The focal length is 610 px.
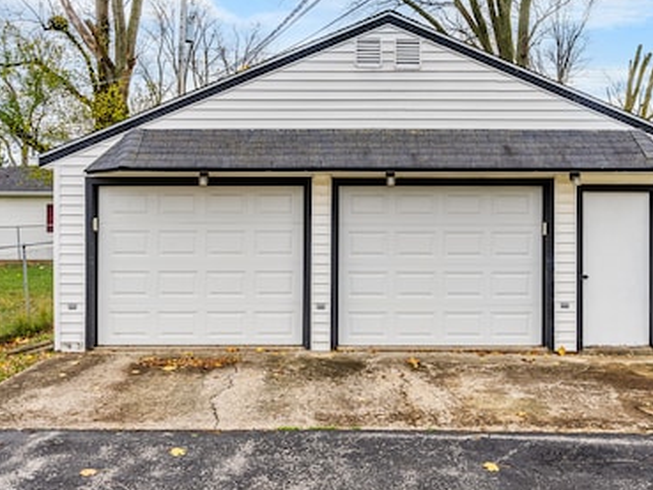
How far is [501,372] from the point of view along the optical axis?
653cm

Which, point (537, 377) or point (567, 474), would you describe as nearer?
point (567, 474)

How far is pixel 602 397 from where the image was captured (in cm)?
558

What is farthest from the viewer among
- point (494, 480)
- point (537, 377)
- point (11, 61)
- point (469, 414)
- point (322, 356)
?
point (11, 61)

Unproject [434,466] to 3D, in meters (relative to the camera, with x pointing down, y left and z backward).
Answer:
(1.57, -0.77, -4.21)

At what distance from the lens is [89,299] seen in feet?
26.3

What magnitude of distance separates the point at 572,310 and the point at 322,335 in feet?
10.4

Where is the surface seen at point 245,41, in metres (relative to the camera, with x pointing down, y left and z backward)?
(-8.86, 3.44, -27.04)

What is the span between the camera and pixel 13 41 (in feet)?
45.6

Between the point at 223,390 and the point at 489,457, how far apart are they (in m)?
2.88

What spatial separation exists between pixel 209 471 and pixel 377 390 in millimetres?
2196

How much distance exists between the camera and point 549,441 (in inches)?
180

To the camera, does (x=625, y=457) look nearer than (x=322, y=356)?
Yes

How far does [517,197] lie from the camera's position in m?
7.60

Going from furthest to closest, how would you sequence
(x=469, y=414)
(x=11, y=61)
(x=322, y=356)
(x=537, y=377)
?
(x=11, y=61) > (x=322, y=356) > (x=537, y=377) > (x=469, y=414)

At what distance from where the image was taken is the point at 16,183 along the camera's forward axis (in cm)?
2478

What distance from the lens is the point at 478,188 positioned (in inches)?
300

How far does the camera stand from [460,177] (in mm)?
7551

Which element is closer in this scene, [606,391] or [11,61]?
[606,391]

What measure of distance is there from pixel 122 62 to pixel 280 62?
9063mm

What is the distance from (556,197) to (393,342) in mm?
2793

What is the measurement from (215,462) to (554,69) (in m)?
22.3

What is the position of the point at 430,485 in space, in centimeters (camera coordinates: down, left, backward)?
(158, -69, -390)
